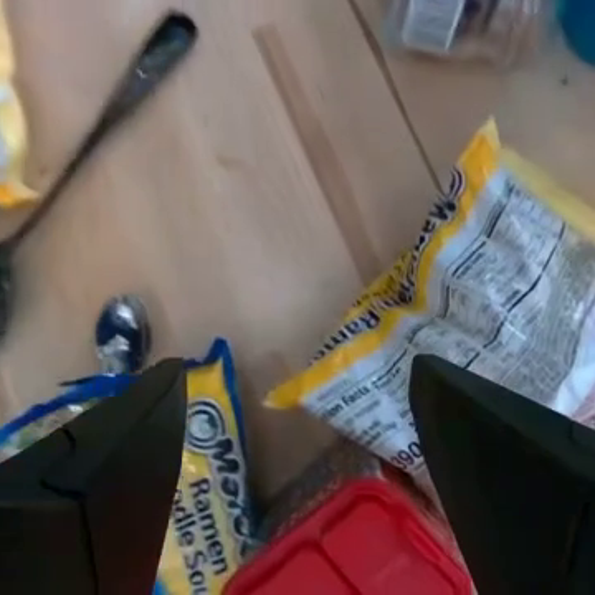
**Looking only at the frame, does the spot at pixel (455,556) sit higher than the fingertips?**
No.

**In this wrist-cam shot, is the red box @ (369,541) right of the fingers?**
Yes.

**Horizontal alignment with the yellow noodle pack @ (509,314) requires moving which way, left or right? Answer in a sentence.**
I'd say right.

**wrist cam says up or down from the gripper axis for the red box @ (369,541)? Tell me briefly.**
Down in the wrist-cam view.

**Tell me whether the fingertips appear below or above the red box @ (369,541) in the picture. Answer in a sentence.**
The fingertips appear above the red box @ (369,541) in the picture.

